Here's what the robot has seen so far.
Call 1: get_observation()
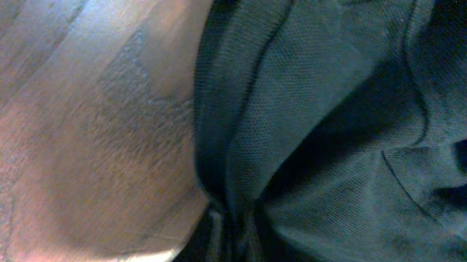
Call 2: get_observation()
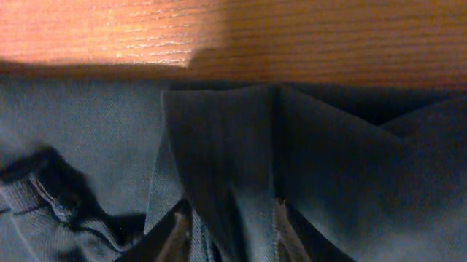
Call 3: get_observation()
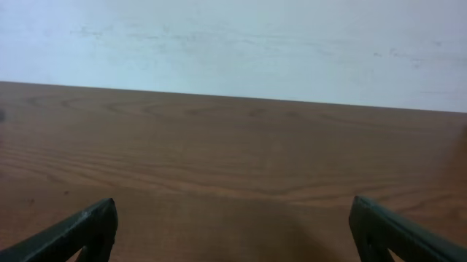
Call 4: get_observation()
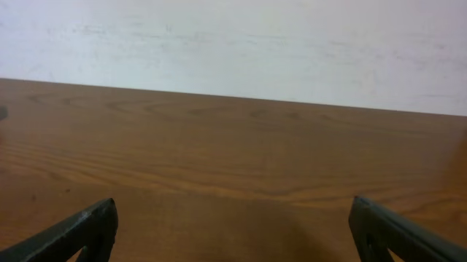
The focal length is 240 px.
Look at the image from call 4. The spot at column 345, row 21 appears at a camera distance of 0.509 meters.
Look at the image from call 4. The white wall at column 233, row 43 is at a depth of 0.553 meters.
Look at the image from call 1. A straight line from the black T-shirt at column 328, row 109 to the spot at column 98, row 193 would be 0.097 meters long.
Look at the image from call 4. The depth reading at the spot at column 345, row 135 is 0.478 meters.
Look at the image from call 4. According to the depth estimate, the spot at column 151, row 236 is 0.262 meters from the camera.
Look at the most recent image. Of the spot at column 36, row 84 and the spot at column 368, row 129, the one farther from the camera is the spot at column 36, row 84.
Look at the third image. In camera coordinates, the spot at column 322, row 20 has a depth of 0.512 meters.
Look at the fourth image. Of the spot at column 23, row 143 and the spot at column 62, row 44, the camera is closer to the spot at column 23, row 143.
